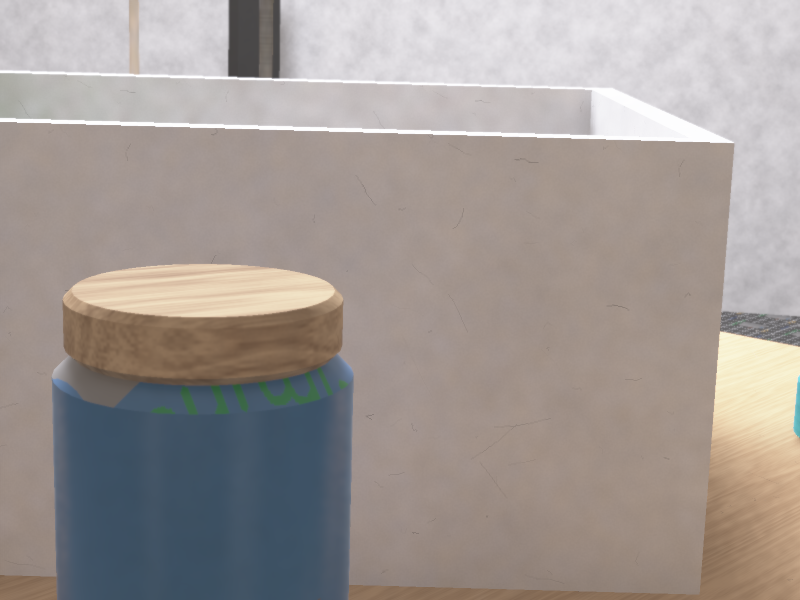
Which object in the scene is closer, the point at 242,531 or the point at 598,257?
the point at 242,531

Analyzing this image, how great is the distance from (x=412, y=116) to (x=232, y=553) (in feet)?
1.647

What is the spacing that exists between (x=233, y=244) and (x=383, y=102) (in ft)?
0.960

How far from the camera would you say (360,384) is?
20.43 inches

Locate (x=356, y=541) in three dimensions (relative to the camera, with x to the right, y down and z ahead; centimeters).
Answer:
(-1.6, 9.0, 53.2)

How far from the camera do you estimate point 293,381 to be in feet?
1.028

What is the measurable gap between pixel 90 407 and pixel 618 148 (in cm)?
25.3

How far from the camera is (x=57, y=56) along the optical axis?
4163 mm

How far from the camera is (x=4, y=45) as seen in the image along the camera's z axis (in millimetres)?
4187

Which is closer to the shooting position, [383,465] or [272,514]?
[272,514]

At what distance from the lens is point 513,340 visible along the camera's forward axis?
0.515m

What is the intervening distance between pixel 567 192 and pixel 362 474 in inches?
5.04

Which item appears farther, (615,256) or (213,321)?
(615,256)

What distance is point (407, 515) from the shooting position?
529 millimetres

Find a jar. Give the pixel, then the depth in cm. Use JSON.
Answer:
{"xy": [202, 437], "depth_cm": 30.2}

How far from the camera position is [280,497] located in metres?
0.311

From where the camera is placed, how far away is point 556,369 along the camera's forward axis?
51.8cm

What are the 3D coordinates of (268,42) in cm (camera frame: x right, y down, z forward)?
(-9.1, -17.9, 98.9)
